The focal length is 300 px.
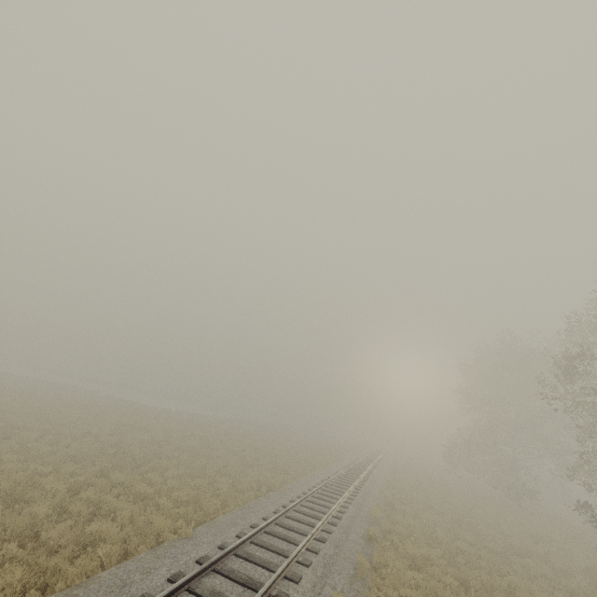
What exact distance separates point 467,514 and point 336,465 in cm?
1155

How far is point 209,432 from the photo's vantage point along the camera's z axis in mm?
32219

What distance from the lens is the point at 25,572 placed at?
620cm

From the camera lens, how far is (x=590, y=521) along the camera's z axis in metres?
16.1

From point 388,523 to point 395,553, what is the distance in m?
2.02

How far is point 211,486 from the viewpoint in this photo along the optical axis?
14.4 meters

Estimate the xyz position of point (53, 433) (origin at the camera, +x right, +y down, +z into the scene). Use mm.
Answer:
(-14637, 8058, 17844)

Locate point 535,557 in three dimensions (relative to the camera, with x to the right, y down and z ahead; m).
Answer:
(12.49, 13.62, 15.70)

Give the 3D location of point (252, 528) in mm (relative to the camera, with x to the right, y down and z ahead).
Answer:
(-1625, 8094, 10508)

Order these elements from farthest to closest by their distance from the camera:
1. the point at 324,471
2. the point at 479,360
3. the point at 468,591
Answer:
the point at 479,360 > the point at 324,471 > the point at 468,591

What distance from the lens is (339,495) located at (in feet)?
57.5

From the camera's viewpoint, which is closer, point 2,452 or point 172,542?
point 172,542

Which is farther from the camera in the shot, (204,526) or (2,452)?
(2,452)

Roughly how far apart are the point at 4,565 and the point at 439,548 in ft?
49.5

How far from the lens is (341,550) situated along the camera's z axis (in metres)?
10.7

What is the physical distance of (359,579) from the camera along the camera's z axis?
9.15 metres

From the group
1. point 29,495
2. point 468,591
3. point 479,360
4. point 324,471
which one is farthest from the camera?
point 479,360

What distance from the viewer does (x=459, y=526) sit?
714 inches

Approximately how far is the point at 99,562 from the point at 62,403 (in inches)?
1115

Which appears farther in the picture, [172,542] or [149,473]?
[149,473]
